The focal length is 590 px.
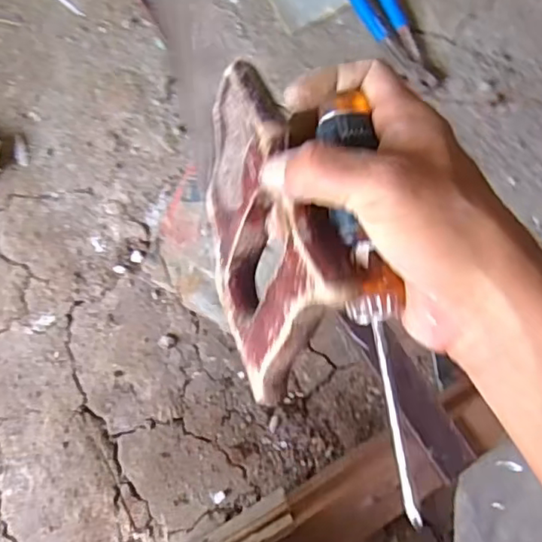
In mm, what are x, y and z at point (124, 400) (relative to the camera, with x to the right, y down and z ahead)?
(-164, 144, 663)

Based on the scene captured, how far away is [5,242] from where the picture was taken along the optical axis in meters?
0.696

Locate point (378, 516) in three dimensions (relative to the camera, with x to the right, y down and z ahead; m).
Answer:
(0.099, 0.227, 0.553)

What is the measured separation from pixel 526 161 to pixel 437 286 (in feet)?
1.859

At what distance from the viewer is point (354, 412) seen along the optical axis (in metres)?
0.685

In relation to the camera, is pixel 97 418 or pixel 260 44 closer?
pixel 97 418

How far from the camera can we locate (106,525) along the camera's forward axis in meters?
0.635

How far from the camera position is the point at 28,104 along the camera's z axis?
0.745 meters

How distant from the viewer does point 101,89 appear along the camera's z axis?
74.8 cm

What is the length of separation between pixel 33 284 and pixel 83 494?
242mm

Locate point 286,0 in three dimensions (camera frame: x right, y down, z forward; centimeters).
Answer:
(2.0, -35.3, 76.4)

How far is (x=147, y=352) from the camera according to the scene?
0.673 meters

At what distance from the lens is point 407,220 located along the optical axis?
0.230 metres

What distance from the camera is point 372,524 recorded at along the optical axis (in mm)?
553

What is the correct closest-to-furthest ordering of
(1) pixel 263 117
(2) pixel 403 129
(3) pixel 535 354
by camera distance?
(3) pixel 535 354
(2) pixel 403 129
(1) pixel 263 117

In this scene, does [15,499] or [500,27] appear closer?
[15,499]

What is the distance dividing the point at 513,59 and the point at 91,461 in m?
0.703

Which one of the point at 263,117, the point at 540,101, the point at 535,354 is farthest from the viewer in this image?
the point at 540,101

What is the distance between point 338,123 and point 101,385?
1.608ft

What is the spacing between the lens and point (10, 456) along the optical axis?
2.135 ft

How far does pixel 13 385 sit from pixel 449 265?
1.888 ft

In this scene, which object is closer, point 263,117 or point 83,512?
point 263,117

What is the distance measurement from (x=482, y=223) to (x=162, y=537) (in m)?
0.544
